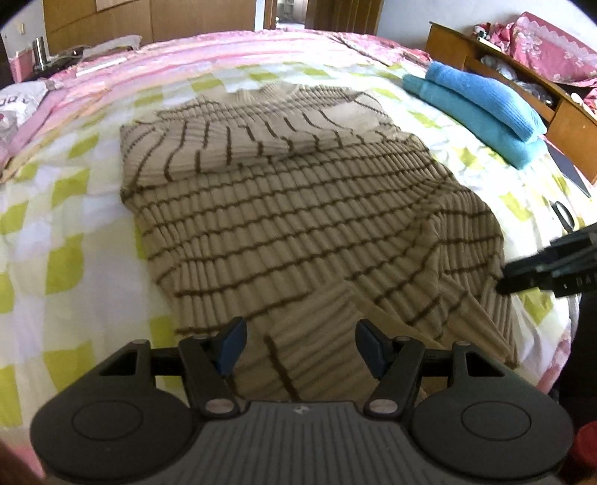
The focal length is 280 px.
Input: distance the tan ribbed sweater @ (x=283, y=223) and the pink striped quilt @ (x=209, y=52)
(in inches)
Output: 29.9
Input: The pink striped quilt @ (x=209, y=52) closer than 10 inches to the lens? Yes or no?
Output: no
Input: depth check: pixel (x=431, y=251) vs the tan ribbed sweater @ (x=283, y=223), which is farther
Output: tan ribbed sweater @ (x=283, y=223)
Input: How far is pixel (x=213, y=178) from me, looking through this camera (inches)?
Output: 10.1
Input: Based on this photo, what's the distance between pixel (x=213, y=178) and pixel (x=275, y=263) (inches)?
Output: 4.6
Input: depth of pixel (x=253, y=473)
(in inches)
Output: 1.6
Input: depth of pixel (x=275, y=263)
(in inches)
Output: 8.2
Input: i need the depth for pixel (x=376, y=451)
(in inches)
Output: 1.8
